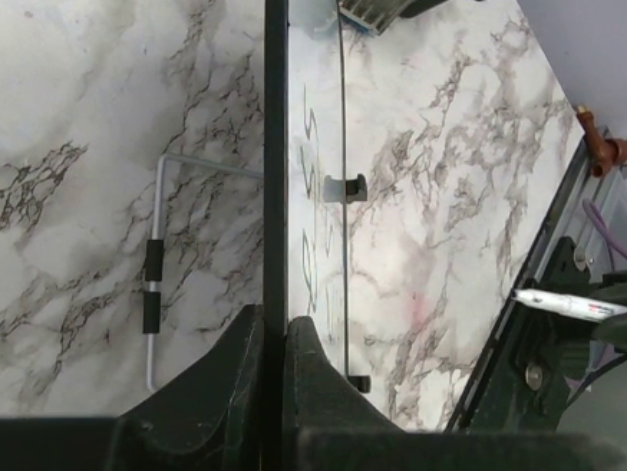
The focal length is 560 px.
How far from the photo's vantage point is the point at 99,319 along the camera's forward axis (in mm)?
325

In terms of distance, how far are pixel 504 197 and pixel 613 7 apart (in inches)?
11.06

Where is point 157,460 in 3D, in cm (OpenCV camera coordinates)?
(-1.2, 1.7, 4.2)

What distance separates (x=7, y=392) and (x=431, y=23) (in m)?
0.502

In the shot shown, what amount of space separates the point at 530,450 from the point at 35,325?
319mm

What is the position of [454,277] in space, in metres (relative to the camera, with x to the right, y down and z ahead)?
(0.135, 0.041, 0.546)

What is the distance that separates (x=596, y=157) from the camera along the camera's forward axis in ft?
2.501

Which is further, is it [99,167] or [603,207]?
[603,207]

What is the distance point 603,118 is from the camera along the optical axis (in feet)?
2.562

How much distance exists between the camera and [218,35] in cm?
41.1

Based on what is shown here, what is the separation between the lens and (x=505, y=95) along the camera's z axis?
65.2cm

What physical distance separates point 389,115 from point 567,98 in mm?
381

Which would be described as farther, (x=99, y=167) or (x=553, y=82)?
(x=553, y=82)

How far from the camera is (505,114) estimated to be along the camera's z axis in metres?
0.647

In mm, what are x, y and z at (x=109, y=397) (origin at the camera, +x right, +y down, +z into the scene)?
(-120, 95, 322)

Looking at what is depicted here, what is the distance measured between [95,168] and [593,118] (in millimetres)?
693

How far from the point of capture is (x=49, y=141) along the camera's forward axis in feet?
1.059

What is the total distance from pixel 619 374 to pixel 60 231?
0.712 m

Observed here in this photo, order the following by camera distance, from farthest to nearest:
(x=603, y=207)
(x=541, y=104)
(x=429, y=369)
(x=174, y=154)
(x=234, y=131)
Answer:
1. (x=603, y=207)
2. (x=541, y=104)
3. (x=429, y=369)
4. (x=234, y=131)
5. (x=174, y=154)

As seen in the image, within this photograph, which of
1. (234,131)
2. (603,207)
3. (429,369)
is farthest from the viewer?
(603,207)

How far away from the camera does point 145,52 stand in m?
0.371

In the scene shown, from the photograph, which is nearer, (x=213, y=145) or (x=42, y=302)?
(x=42, y=302)

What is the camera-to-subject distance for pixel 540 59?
0.718 m
